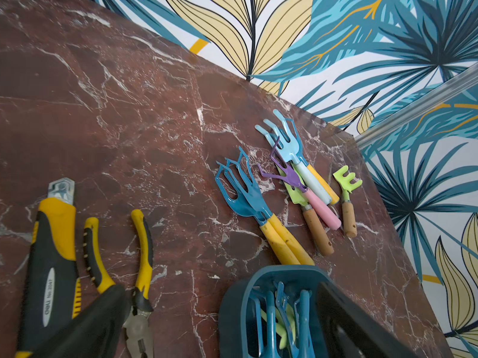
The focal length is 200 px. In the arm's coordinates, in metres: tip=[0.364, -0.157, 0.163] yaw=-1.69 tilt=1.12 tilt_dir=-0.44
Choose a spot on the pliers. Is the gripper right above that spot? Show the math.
Pliers: at (138, 305)
Spot straight below the gripper: (143, 301)
Gap right in the image ≈ -0.004 m
Gap up in the image ≈ -0.002 m
Image right, in the arm's axes = (cos(yaw), sin(yaw)) = (cos(-1.69), sin(-1.69)) = (-0.119, -0.993)
Image up, in the arm's axes = (-sin(yaw), cos(yaw)) = (0.993, -0.119)
Move = gap right * image right + gap up * image up = -0.004 * (-0.119, -0.993) + (-0.002) * (0.993, -0.119) = (-0.002, 0.004) m
Target = tip + move = (0.364, -0.157) + (-0.002, 0.004) = (0.362, -0.153) m
Length of the move = sqrt((-0.002)^2 + 0.004^2) = 0.004 m
Lined up (within 0.02 m)? 0.004 < 0.02, so yes
